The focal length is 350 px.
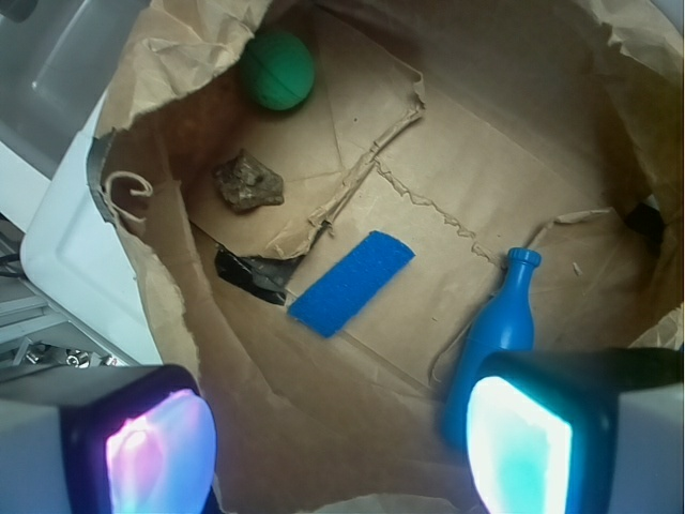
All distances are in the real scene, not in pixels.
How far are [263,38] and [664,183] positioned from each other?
0.217 m

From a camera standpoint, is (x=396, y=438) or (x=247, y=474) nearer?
(x=247, y=474)

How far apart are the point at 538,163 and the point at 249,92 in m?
0.175

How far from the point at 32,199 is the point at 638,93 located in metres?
0.389

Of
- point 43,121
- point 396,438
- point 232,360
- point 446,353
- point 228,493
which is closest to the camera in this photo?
point 228,493

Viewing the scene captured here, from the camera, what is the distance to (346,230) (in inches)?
8.40

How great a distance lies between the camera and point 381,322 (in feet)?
0.706

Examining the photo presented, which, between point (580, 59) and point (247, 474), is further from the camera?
point (580, 59)

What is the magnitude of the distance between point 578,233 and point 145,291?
0.229m

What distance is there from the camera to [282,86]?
0.183 m

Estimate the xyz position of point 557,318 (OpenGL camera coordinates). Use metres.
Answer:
(0.143, -0.035, -0.211)

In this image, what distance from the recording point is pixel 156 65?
10.6 centimetres

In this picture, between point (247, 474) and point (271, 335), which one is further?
point (271, 335)

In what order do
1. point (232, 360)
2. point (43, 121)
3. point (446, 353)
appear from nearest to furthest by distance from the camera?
point (232, 360) < point (446, 353) < point (43, 121)

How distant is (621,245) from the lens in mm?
202

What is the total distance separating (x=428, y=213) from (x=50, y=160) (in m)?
0.278

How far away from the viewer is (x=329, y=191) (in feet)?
0.693

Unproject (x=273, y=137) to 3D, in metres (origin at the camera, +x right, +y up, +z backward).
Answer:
(-0.032, 0.076, -0.214)

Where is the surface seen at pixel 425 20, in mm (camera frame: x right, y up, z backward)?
(58, 140, -196)

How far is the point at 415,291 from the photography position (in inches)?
8.39

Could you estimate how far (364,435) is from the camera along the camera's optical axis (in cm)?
16.9

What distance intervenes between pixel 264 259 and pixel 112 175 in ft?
0.386

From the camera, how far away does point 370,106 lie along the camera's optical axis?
0.208 m
